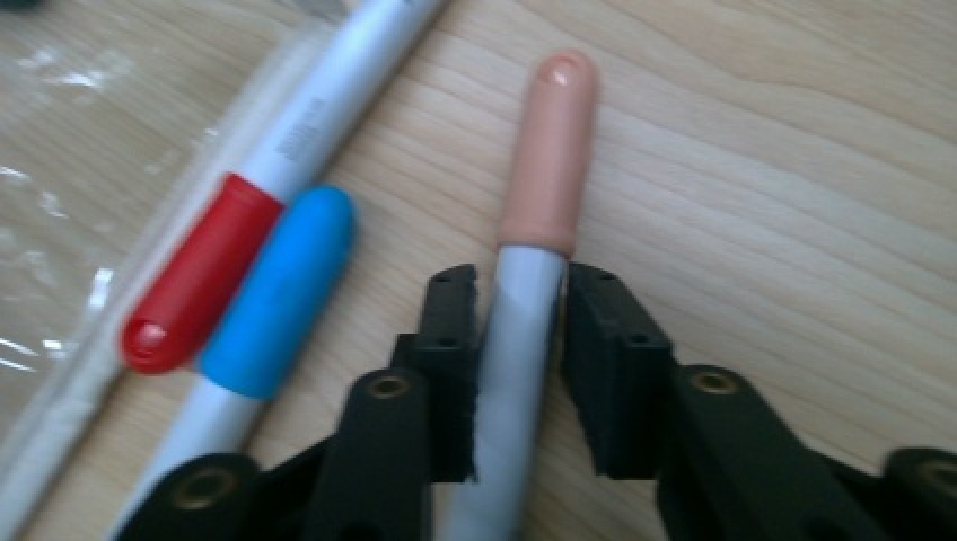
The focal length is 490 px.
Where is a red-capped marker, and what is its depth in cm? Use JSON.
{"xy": [197, 291], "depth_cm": 10.5}
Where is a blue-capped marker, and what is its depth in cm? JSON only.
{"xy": [276, 294], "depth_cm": 10.2}
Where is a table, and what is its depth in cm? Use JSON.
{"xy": [791, 170], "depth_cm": 11.4}
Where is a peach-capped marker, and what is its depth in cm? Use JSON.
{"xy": [531, 260], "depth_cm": 8.6}
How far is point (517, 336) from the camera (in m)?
0.084
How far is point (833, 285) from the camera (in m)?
0.110
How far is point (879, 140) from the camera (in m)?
0.114
